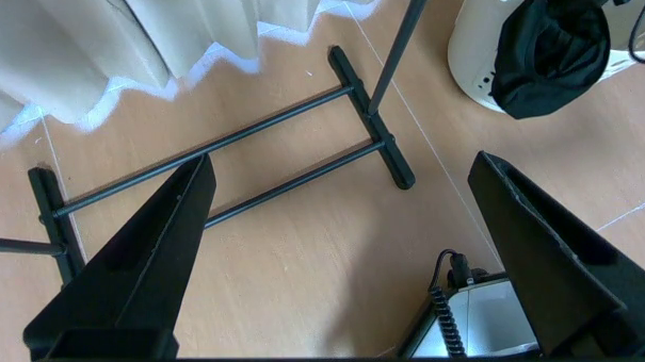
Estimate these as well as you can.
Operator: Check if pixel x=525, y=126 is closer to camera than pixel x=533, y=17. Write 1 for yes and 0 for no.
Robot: 0
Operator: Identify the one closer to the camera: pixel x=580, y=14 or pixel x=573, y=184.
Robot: pixel x=580, y=14
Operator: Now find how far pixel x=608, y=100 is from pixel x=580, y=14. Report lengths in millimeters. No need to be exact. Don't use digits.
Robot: four hundred ninety-two millimetres
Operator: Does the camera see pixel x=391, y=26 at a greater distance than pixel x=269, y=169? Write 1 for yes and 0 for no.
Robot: 1
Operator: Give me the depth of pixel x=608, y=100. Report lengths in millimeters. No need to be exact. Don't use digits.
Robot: nine hundred forty-two millimetres
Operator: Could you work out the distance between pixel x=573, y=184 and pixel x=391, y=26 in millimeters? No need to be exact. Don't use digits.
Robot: six hundred forty-four millimetres
